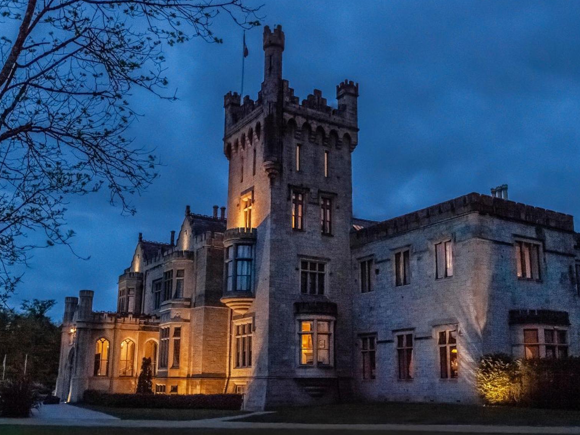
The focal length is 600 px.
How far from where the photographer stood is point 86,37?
1137 cm

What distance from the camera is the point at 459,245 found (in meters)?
28.5

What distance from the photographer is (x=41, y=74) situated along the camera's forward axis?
11.5 meters

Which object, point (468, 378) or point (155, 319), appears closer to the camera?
point (468, 378)

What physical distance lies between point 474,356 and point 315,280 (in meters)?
10.7

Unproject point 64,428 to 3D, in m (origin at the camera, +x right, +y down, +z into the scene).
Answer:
(-6.74, 6.33, 18.21)

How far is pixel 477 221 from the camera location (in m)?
27.9

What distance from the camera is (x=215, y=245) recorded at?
3849cm

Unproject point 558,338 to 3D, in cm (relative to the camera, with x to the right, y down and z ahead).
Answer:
(1256, 565, 2755)

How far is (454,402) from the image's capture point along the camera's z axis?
27.0 meters

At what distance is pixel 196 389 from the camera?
36.8m

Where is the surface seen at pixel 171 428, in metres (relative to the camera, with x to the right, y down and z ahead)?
(-3.55, 6.34, 18.12)

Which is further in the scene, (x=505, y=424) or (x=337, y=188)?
(x=337, y=188)

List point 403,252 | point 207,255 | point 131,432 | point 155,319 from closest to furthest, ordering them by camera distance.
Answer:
1. point 131,432
2. point 403,252
3. point 207,255
4. point 155,319

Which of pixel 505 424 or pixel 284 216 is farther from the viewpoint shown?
pixel 284 216

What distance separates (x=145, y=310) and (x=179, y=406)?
20007 millimetres

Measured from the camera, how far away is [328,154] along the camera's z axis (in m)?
36.6

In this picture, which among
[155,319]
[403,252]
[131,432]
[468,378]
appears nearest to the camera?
[131,432]

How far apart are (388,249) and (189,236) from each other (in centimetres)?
1506

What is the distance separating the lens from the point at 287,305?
108ft

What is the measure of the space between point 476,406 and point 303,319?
1084 centimetres

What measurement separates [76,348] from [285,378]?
18.8m

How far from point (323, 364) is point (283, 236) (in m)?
7.34
